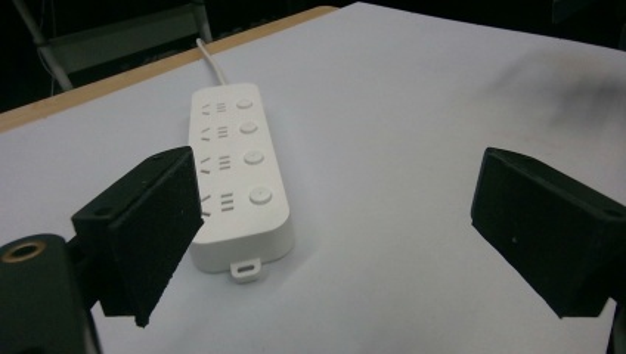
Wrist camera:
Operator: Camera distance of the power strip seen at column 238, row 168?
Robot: 239mm
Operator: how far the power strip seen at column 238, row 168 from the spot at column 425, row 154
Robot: 170mm
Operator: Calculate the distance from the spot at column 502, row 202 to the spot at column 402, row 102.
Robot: 300mm
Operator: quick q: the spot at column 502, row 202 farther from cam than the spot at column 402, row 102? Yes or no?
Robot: no
